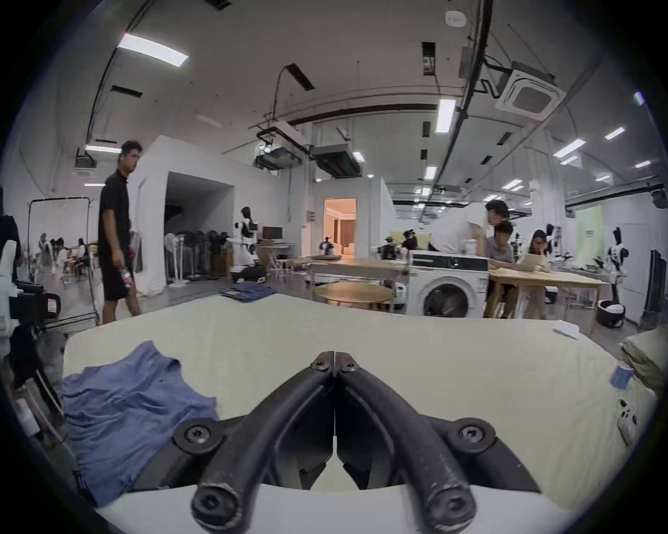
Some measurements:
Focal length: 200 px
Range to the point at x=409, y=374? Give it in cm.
43.2cm

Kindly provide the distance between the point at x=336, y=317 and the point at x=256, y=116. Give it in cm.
616.4cm

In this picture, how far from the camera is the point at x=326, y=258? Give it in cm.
179.8cm

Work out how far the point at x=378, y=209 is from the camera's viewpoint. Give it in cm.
608.3cm

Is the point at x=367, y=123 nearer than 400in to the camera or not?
yes

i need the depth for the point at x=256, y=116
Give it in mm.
4349mm

